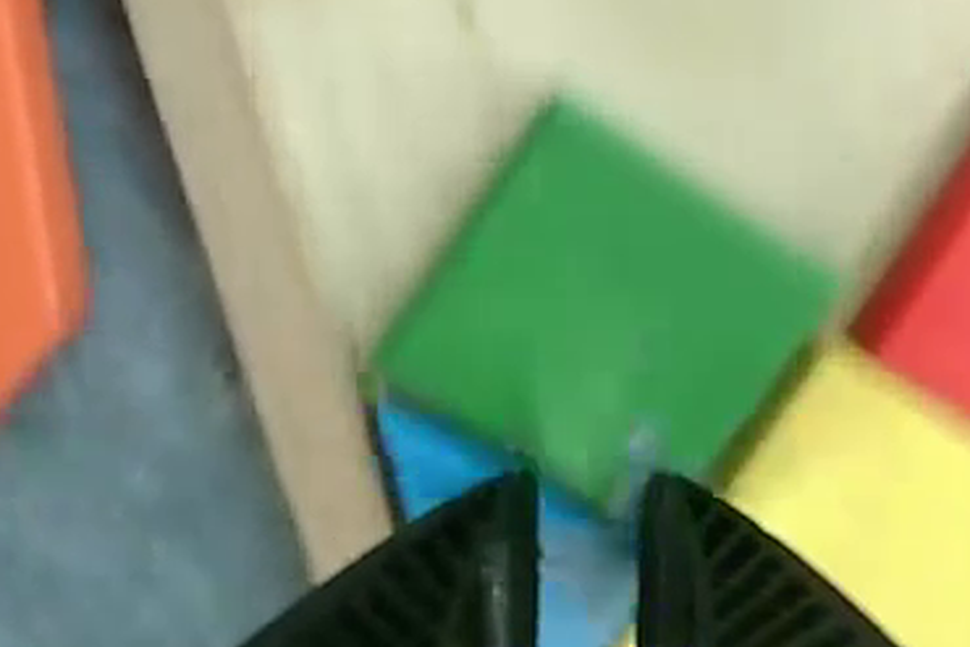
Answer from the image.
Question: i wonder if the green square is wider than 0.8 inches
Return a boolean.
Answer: True

